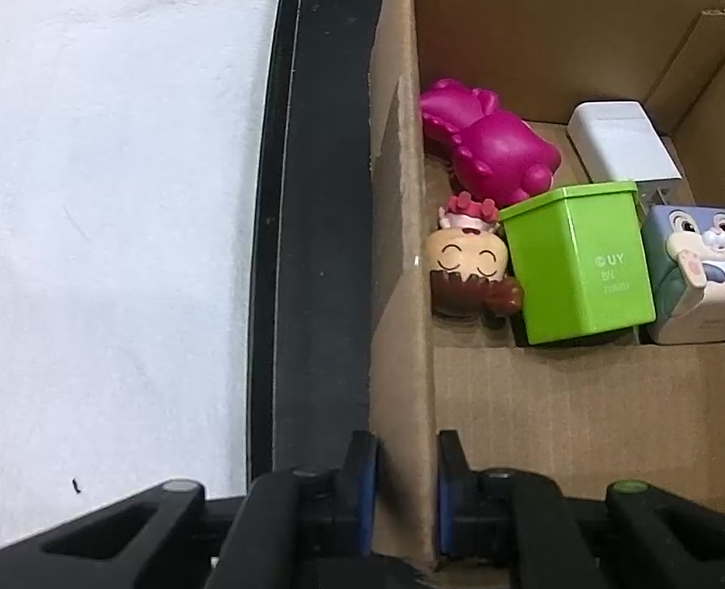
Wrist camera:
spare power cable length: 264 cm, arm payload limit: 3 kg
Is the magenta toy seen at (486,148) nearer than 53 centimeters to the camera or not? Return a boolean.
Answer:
True
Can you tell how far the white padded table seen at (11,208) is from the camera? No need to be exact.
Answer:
26 centimeters.
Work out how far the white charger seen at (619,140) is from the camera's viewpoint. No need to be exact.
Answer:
24 centimeters.
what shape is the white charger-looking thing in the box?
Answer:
It's a rectangular block with rounded edges.
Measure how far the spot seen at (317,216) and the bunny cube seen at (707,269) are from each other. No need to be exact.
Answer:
16 centimeters.
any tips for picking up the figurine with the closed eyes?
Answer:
Go in from above with a gentle grip on its head, and watch for the box wall and the toys right next to it.
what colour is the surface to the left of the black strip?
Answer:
It's white.
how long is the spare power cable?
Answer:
The spare power cable is 264 cm long.
